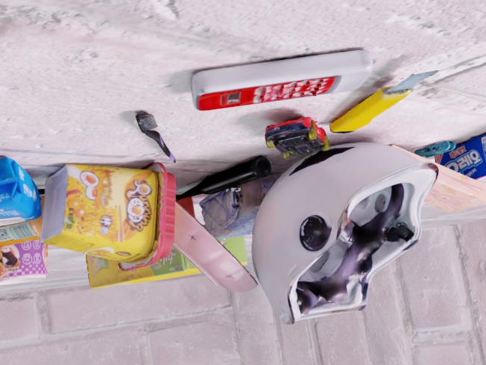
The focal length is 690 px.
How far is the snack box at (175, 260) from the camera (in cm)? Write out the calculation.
Opposite edges: (87, 273), (246, 252)
Actual size across the view ≈ 25.5 cm
Apparent size = √((246 − 87)² + (273 − 252)²) = 160 px
Distance = focal length × actual size ÷ apparent size = 690 × 25.5 ÷ 160 = 110.0 cm
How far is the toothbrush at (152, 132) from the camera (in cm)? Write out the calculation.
Opposite edges: (145, 111), (172, 161)
Actual size across the view ≈ 5.5 cm
Apparent size = √((172 − 145)² + (161 − 111)²) = 57 px
Distance = focal length × actual size ÷ apparent size = 690 × 5.5 ÷ 57 = 66.6 cm
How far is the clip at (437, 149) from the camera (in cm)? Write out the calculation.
Opposite edges: (417, 154), (456, 143)
Actual size across the view ≈ 5.4 cm
Apparent size = √((456 − 417)² + (154 − 143)²) = 41 px
Distance = focal length × actual size ÷ apparent size = 690 × 5.4 ÷ 41 = 90.9 cm
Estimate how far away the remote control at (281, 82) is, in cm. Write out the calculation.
Opposite edges: (192, 92), (372, 66)
Actual size across the view ≈ 13.8 cm
Apparent size = √((372 − 192)² + (92 − 66)²) = 182 px
Distance = focal length × actual size ÷ apparent size = 690 × 13.8 ÷ 182 = 52.3 cm
